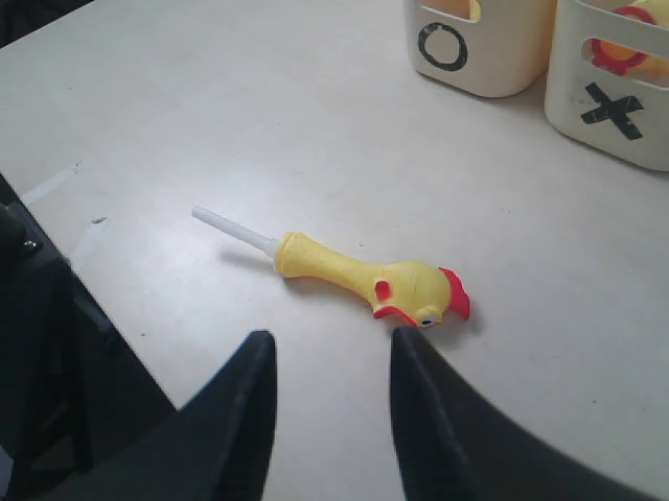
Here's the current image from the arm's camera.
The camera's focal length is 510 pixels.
**Question:** Please tell me the depth of the point at [123, 311] as seen from the camera. I need it in cm. Round it. Say it as you would aloud.
**Answer:** Forty-seven centimetres.

**Question:** Check which of the point at [441, 422] and the point at [278, 245] is farther from the camera.
**Answer:** The point at [278, 245].

**Question:** 20 centimetres — is the point at [214, 385] closer than that to the camera? Write 1 for yes and 0 for no.
**Answer:** 1

**Question:** How do the point at [327, 120] and the point at [129, 363] compare, which is closer to the camera?
**Answer:** The point at [129, 363].

**Question:** Give me the depth of the point at [303, 55]. I need it in cm. Round it. Say it as you would aloud.
**Answer:** Sixty-eight centimetres.

